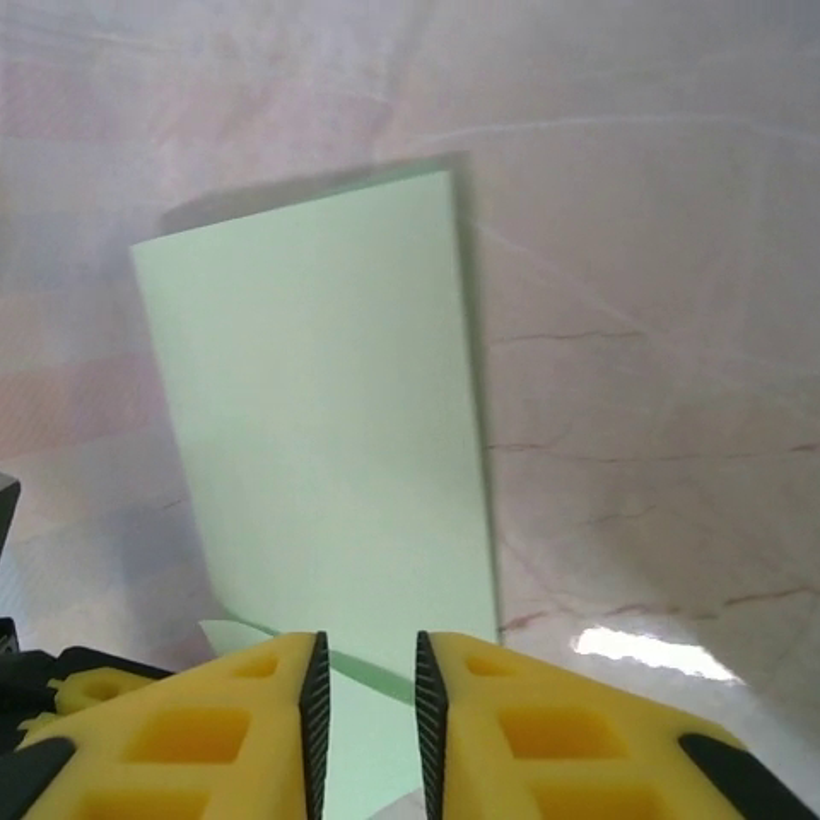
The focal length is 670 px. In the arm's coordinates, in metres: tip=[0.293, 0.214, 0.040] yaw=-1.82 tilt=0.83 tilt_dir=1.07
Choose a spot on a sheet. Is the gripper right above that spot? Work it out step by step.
Sheet: pixel (318, 427)
Going straight down, the gripper lands at: (508, 583)
Gap right in the image ≈ -0.049 m
Gap up in the image ≈ 0.017 m
Image right, in the arm's axes = (cos(yaw), sin(yaw)) = (cos(-1.82), sin(-1.82)) = (-0.247, -0.969)
Image up, in the arm's axes = (-sin(yaw), cos(yaw)) = (0.969, -0.247)
Move = gap right * image right + gap up * image up = -0.049 * (-0.247, -0.969) + 0.017 * (0.969, -0.247) = (0.029, 0.043) m
New position = tip + move = (0.293, 0.214) + (0.029, 0.043) = (0.322, 0.257) m
Length of the move = sqrt(0.029^2 + 0.043^2) = 0.052 m
Lined up (within 0.02 m)? 0.052 >= 0.02, so no
